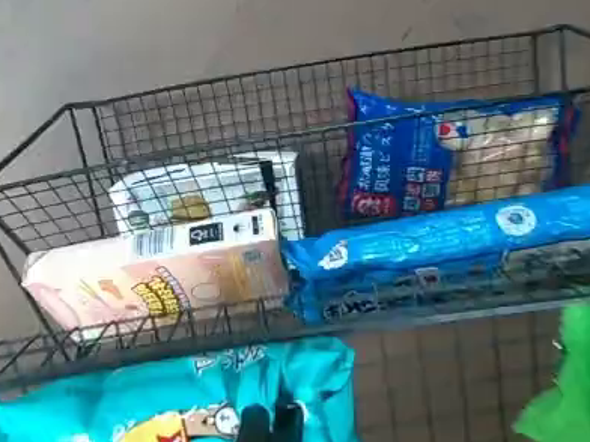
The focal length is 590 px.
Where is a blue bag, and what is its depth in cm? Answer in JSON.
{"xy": [467, 149], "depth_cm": 47.2}
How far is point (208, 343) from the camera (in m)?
0.165
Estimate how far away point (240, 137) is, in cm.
53.3
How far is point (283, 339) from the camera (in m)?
0.164
